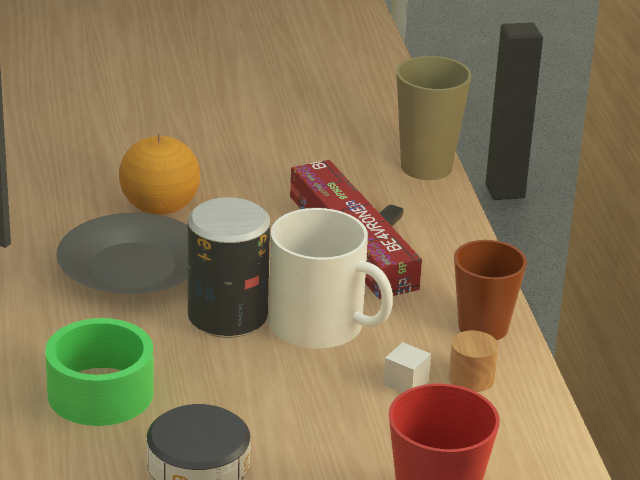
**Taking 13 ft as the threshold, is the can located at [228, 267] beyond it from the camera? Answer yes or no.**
no

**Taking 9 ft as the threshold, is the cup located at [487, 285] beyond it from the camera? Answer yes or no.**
no

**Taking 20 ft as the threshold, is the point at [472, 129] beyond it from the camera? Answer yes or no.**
no

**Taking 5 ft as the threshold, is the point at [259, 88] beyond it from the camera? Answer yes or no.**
yes

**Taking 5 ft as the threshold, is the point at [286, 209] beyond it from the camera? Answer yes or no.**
yes

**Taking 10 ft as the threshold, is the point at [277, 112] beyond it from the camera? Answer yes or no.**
no

